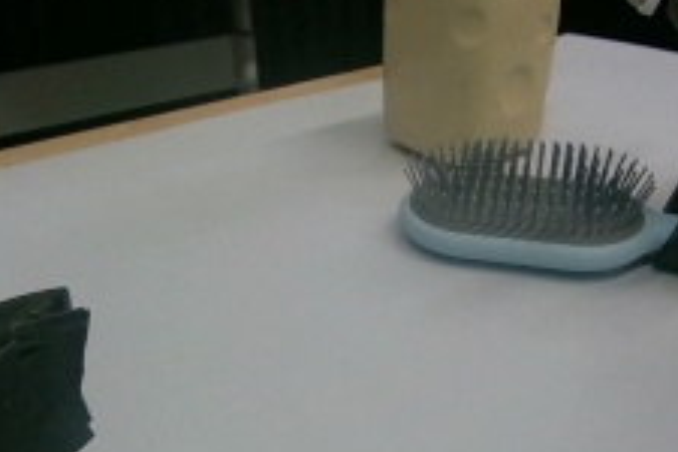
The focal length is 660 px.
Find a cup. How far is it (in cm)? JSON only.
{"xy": [471, 1], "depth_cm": 35.0}
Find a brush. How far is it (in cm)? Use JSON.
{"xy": [516, 203], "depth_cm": 29.9}
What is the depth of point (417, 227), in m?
0.31
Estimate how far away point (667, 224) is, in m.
0.30
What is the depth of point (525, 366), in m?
0.24
